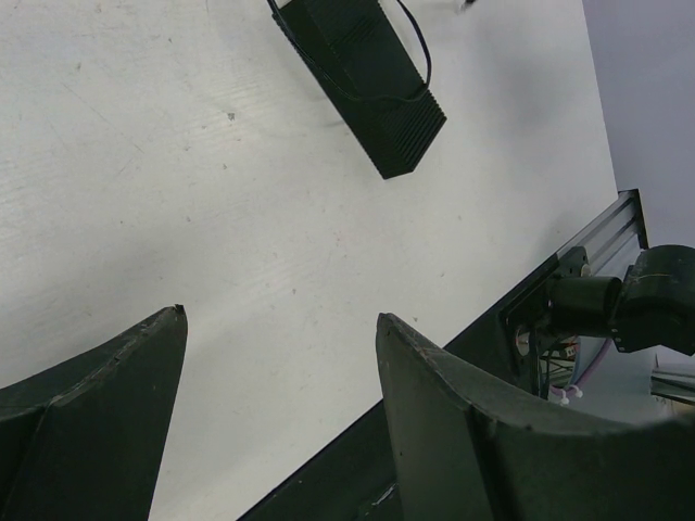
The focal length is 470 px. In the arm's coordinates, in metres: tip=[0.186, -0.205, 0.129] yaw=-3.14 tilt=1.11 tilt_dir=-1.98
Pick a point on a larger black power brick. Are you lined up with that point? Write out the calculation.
Larger black power brick: pixel (340, 33)
Going straight down, the gripper lands at: (142, 311)
Gap right in the image: about 0.109 m
Gap up in the image: about 0.177 m
Image right, in the arm's axes = (cos(yaw), sin(yaw)) = (cos(-3.14), sin(-3.14)) = (-1.000, -0.002)
Image up, in the arm's axes = (-sin(yaw), cos(yaw)) = (0.002, -1.000)
Move = gap right * image right + gap up * image up = 0.109 * (-1.000, -0.002) + 0.177 * (0.002, -1.000) = (-0.109, -0.177) m
Goal = tip + move = (0.186, -0.205) + (-0.109, -0.177) = (0.077, -0.382) m
Length of the move = sqrt((-0.109)^2 + (-0.177)^2) = 0.208 m
Lined up (within 0.02 m)? 0.208 >= 0.02, so no
